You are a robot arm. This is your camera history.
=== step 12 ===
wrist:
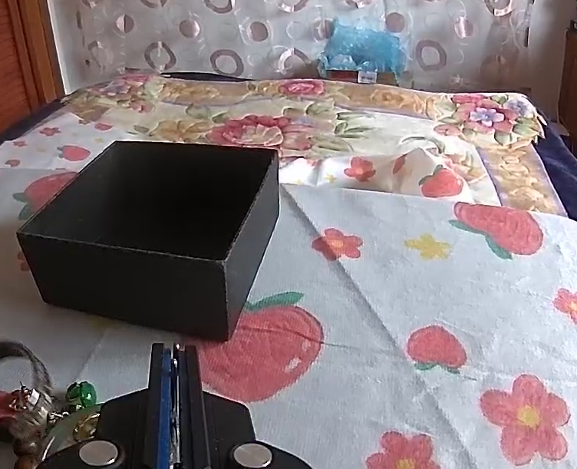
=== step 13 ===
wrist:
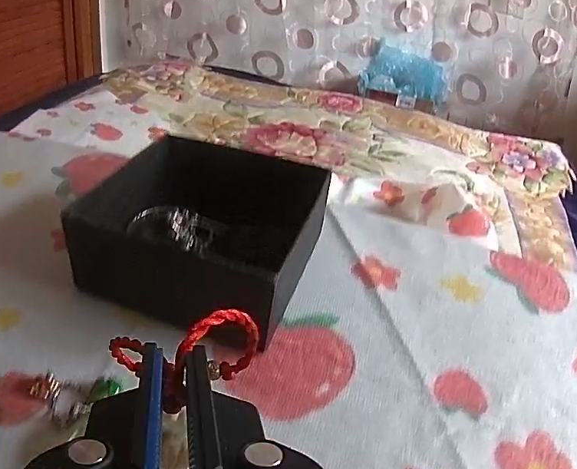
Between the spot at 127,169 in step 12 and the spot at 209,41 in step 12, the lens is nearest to the spot at 127,169 in step 12.
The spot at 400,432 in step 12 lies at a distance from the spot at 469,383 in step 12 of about 50 millimeters.
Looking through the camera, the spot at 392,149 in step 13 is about 1200 millimeters away.
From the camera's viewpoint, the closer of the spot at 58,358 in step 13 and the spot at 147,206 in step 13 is the spot at 58,358 in step 13.
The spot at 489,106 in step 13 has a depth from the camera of 1934 millimeters.
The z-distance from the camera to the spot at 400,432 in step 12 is 209 millimeters.
